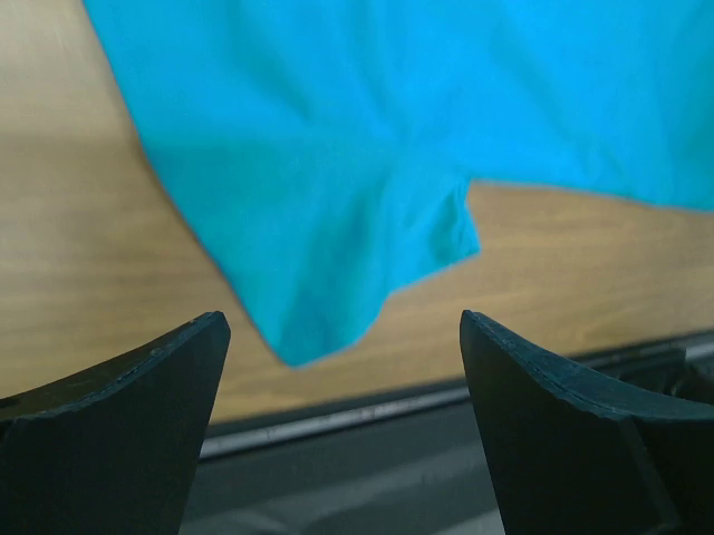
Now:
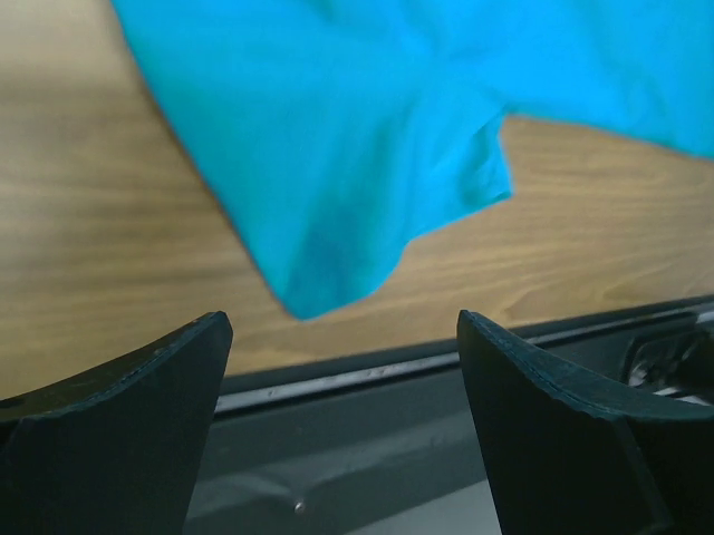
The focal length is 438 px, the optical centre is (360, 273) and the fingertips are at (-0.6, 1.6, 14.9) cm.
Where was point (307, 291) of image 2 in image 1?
[297, 342]
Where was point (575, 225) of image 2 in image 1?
[548, 273]
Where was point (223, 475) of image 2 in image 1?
[224, 511]
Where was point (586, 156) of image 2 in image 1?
[552, 212]
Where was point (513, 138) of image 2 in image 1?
[480, 201]
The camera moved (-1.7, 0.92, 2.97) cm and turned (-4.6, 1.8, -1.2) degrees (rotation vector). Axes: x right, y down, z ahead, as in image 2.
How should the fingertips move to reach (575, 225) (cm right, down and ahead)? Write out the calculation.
Same point in image 1: (548, 273)
Lens distortion: small
With the camera's turn undone = (548, 273) rotated by (4.6, -1.8, 1.2) degrees = (533, 242)
Shift in x = 533 − 575 = -42 px
Pixels from centre = 533 − 360 = 173 px
Depth = (focal length × move right − pixels from centre × move ahead) ÷ shift = (438 × (-1.7) − 173 × 2.97) ÷ (-42) = (-744.6 − 513.81) ÷ (-42) = -1258.41 ÷ (-42) = 30.0 cm
Right of the camera ≈ 14.9 cm
Down from the camera ≈ -3.3 cm
Offset = (right, down, depth) − fingertips = (14.9, -3.3, 30.0) − (-0.6, 1.6, 14.9) = (15.5, -4.9, 15.1) cm
Between the fingers? no
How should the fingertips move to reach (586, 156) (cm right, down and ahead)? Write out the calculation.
Same point in image 1: (552, 212)
Lens distortion: small
With the camera's turn undone = (552, 212) rotated by (4.6, -1.8, 1.2) degrees = (540, 181)
Shift in x = 540 − 586 = -46 px
Pixels from centre = 540 − 360 = 180 px
Depth = (focal length × move right − pixels from centre × move ahead) ÷ shift = (438 × (-1.7) − 180 × 2.97) ÷ (-46) = (-744.6 − 534.6) ÷ (-46) = -1279.2 ÷ (-46) = 27.8 cm
Right of the camera ≈ 14.5 cm
Down from the camera ≈ -7.5 cm
Offset = (right, down, depth) − fingertips = (14.5, -7.5, 27.8) − (-0.6, 1.6, 14.9) = (15.1, -9.1, 12.9) cm
Between the fingers? no
